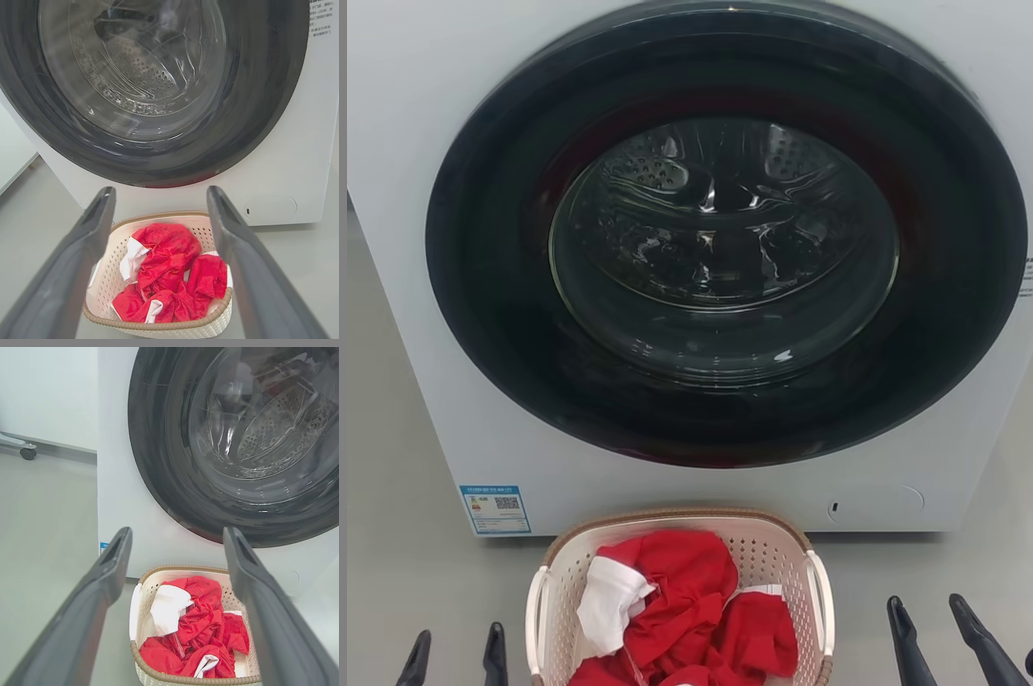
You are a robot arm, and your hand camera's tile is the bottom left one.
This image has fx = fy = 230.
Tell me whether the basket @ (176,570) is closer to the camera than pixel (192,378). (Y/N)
N.
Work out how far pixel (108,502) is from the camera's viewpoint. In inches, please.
20.5 inches.
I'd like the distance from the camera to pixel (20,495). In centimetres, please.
95.1 centimetres.
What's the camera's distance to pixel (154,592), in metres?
0.531 metres.
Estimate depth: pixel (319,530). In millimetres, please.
492 millimetres.
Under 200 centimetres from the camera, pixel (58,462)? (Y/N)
Y.
